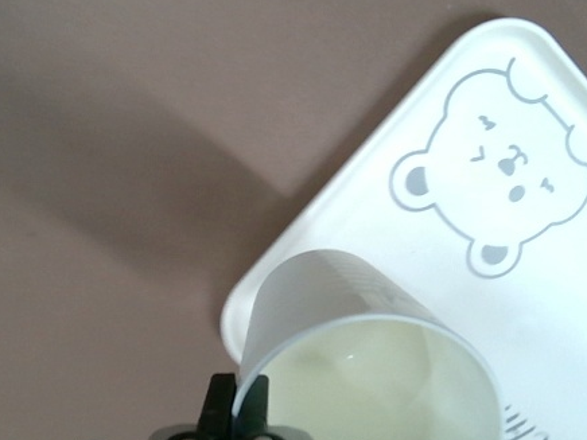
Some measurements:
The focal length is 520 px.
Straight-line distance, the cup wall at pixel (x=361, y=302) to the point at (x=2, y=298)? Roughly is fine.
approx. 20 cm
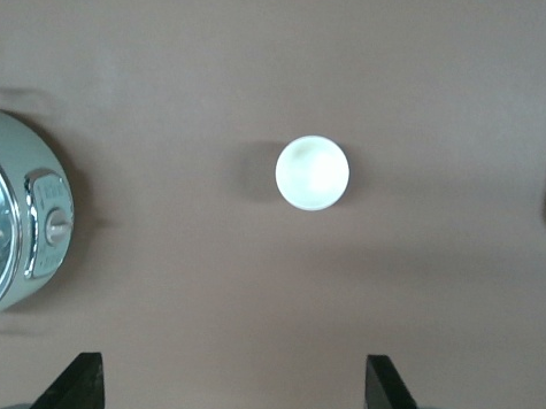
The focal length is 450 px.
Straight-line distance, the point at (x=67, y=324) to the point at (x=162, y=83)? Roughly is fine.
approx. 34 cm
